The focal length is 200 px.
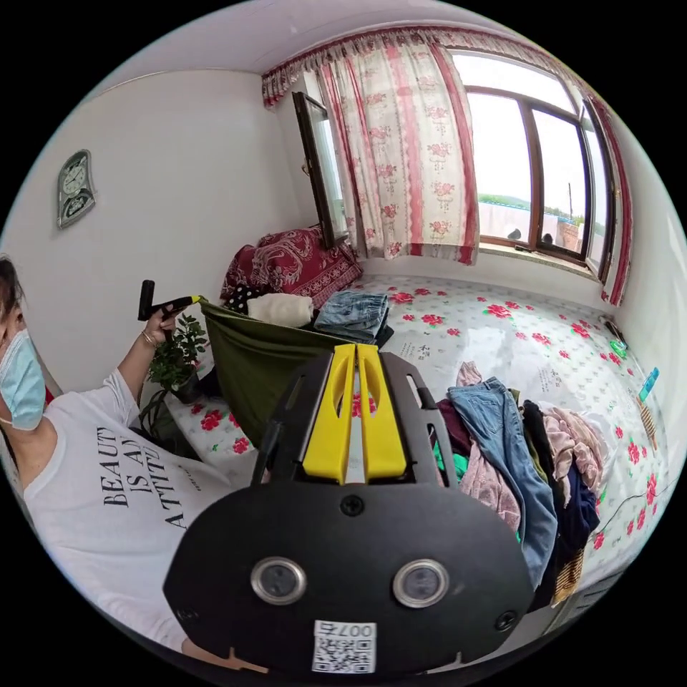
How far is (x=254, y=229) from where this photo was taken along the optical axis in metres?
1.664

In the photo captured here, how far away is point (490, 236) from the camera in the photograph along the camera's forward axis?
148.9 centimetres

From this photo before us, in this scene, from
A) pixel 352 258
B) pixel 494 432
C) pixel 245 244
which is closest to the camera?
pixel 494 432

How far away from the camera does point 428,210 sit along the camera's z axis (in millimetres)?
1417

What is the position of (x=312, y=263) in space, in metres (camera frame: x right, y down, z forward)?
(-0.272, -0.758, 1.679)

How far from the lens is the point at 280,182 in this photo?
5.572 feet

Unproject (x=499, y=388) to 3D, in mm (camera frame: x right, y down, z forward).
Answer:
(730, 184, 757)

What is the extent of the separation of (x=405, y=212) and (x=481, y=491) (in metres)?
1.985

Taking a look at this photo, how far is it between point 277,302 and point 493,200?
6.947ft

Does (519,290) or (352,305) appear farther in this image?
(519,290)

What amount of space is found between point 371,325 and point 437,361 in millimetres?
436

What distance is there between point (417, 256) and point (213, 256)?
1.910m

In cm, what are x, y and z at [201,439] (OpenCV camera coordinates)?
(-76.4, 48.4, 86.2)

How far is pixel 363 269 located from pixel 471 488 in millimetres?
2175

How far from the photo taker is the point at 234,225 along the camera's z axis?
149.0cm

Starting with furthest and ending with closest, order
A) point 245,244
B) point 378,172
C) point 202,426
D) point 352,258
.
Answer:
point 352,258 > point 245,244 > point 378,172 > point 202,426

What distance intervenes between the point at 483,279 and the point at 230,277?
2387 millimetres

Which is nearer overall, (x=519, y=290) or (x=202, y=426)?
(x=202, y=426)

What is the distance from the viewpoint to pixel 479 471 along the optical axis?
0.454m

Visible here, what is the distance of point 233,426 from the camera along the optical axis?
0.914 m

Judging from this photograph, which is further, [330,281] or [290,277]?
[330,281]

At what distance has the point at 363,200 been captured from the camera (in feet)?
5.201

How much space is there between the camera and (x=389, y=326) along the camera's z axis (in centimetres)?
129.4
